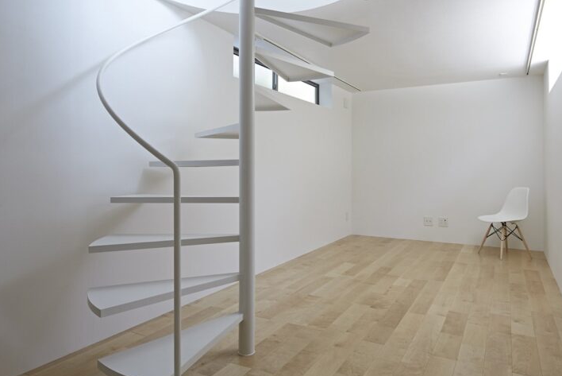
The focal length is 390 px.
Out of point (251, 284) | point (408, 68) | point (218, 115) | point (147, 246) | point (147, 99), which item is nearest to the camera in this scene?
point (147, 246)

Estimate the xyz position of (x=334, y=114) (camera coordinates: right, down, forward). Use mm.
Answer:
(866, -1192, 6137)

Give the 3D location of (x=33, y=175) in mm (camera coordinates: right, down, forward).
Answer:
(-1459, -79, 2319)

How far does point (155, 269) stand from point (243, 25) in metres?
1.96

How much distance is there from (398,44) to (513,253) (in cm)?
339

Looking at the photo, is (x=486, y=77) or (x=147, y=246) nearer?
(x=147, y=246)

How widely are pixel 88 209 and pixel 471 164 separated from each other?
17.6 feet

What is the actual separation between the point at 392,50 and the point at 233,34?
177 centimetres

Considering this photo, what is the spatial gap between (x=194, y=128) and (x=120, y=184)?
0.92 meters

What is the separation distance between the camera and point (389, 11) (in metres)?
3.17

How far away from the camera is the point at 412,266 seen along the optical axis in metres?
4.67

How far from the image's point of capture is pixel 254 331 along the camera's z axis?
104 inches

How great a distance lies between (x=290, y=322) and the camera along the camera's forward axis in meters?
3.02

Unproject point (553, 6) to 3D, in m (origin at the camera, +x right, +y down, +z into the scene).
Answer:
(2.31, -1.54, 3.15)

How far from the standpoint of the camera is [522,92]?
5470mm

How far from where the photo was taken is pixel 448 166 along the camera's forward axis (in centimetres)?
604

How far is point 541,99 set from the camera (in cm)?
535

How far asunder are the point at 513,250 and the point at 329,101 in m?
3.45

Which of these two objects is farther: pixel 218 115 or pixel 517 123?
pixel 517 123

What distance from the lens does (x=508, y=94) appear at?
5564 mm

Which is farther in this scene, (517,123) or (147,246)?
(517,123)

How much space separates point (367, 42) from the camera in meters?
3.97

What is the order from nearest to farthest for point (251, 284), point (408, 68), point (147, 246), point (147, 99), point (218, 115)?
point (147, 246) < point (251, 284) < point (147, 99) < point (218, 115) < point (408, 68)
